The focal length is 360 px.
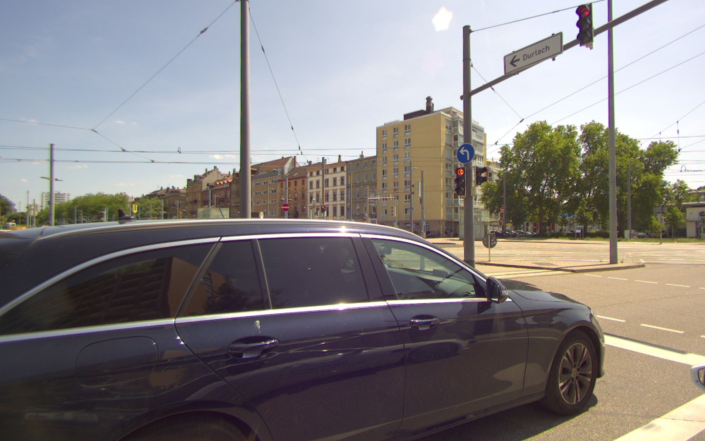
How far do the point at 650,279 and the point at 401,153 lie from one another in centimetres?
6551

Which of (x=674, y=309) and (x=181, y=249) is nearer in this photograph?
(x=181, y=249)

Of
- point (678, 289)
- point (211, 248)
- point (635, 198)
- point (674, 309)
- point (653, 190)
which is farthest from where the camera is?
point (635, 198)

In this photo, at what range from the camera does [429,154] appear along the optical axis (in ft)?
228

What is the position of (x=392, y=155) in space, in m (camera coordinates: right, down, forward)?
(8.43, -12.88, 75.63)

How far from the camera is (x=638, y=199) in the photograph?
204 feet

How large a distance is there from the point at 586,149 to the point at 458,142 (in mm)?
66666

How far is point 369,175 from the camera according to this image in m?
79.9

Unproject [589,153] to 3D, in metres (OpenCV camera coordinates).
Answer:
(39.62, -10.71, 60.44)

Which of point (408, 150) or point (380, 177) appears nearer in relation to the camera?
point (408, 150)

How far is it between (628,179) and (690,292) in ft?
208

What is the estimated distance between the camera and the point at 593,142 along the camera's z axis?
204 ft

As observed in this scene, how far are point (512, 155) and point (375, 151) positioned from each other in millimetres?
27828

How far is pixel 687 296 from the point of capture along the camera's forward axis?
25.3 feet

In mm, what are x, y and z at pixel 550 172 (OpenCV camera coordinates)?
(33009, -7654, 60309)

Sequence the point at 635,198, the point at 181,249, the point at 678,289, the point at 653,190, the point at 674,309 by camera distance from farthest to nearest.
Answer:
the point at 635,198
the point at 653,190
the point at 678,289
the point at 674,309
the point at 181,249

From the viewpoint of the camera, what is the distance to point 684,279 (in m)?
10.2

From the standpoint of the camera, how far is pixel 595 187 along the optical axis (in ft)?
197

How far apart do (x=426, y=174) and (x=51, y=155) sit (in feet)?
185

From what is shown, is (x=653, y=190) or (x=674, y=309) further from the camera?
(x=653, y=190)

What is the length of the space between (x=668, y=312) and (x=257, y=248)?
7.61 m

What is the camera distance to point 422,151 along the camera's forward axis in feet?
231

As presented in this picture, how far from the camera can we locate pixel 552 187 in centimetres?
6944
